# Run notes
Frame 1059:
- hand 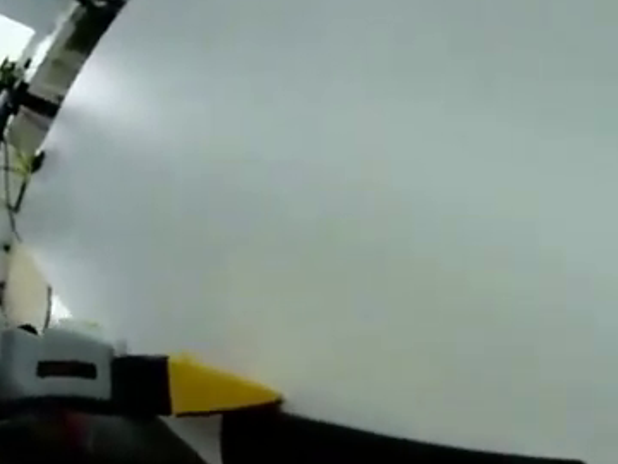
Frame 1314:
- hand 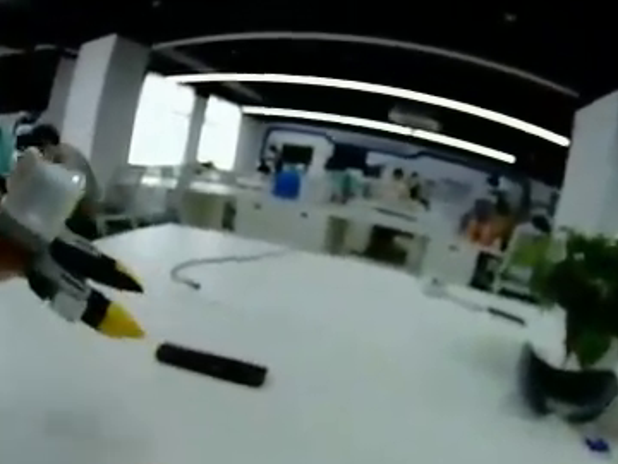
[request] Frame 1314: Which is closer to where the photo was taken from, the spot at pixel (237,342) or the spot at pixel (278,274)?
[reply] The spot at pixel (237,342).
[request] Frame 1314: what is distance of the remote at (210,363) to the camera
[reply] 42.6 centimeters.
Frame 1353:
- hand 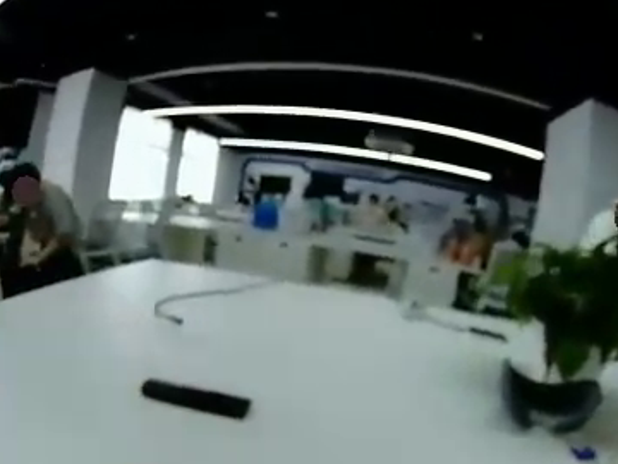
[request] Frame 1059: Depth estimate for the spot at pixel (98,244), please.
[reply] 27.2 centimeters.
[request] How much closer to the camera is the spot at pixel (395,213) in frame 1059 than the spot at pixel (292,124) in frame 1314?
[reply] 481.8 centimeters.
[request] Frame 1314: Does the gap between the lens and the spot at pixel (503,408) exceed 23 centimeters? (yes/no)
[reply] Yes.
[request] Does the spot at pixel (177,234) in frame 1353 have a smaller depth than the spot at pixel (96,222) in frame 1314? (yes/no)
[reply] No.
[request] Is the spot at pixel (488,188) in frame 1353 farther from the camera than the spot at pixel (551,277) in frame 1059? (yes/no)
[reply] Yes.
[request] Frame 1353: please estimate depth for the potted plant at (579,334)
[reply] 41.2 centimeters.
